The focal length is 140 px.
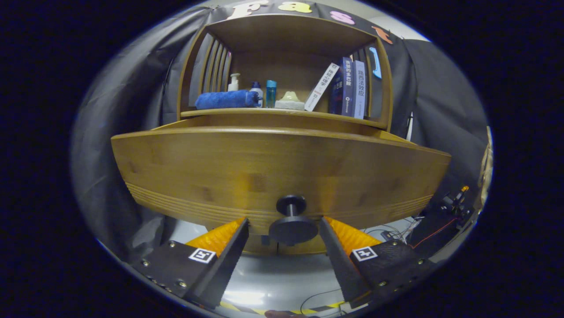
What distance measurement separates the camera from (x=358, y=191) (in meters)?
0.128

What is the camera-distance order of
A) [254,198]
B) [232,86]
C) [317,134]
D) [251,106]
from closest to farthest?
1. [317,134]
2. [254,198]
3. [251,106]
4. [232,86]

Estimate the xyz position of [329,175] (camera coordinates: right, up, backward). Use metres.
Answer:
(0.038, -0.010, -0.117)

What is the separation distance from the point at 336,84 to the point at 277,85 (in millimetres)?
266

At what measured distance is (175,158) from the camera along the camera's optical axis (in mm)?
107

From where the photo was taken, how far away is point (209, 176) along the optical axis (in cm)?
11.6

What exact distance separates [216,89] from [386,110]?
578 millimetres

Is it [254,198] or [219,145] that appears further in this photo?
[254,198]

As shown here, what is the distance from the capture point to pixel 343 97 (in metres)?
0.398

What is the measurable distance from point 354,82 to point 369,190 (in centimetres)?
43.8

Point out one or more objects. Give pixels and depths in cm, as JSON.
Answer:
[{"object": "knob", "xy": [292, 226], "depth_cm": 10.6}, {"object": "wooden drawer", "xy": [277, 170], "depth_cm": 11.4}]

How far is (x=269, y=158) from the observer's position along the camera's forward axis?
10.8 cm

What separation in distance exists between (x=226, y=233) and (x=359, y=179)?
0.433ft

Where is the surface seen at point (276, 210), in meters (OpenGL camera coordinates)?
(-0.009, -0.051, -0.135)

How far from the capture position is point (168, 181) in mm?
120

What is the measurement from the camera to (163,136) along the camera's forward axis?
95 millimetres

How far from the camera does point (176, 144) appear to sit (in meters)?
0.100

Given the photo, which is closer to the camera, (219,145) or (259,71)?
(219,145)
